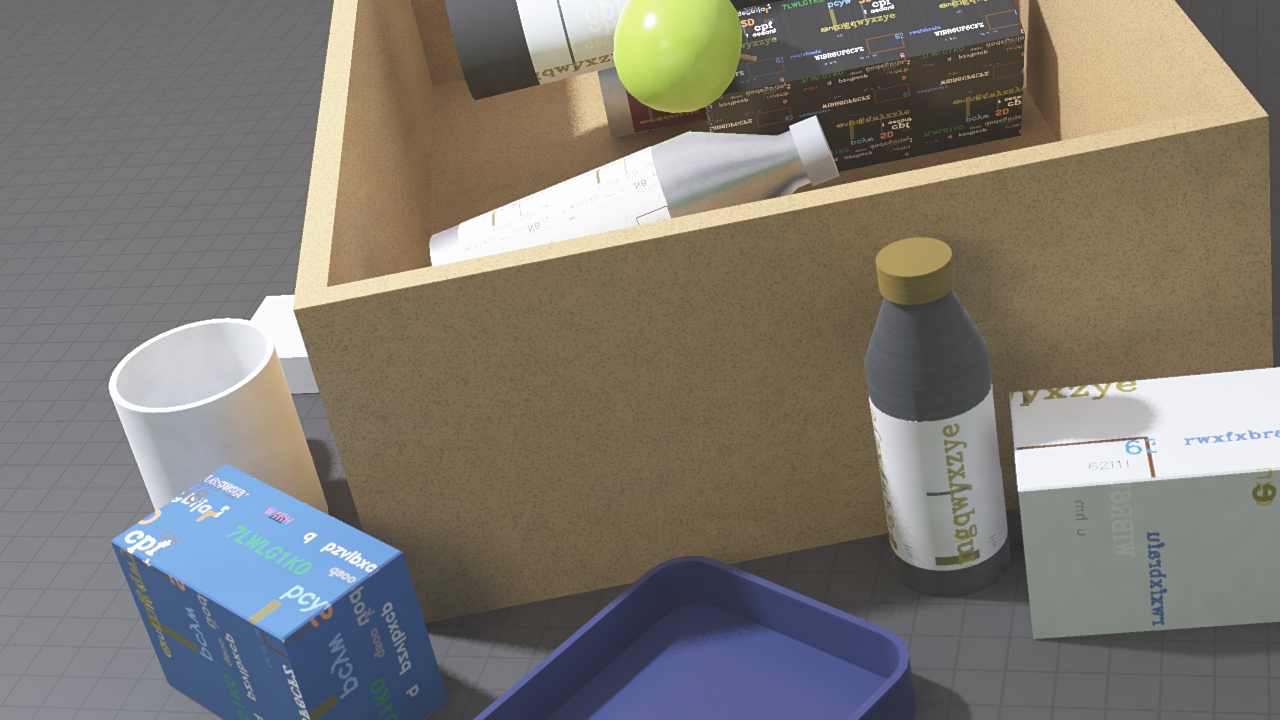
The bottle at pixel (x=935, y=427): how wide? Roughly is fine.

5 centimetres

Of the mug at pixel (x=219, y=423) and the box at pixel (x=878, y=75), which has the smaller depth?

the mug

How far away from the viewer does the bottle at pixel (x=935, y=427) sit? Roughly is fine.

81 centimetres

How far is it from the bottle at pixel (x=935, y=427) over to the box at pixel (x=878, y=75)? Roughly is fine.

37 centimetres

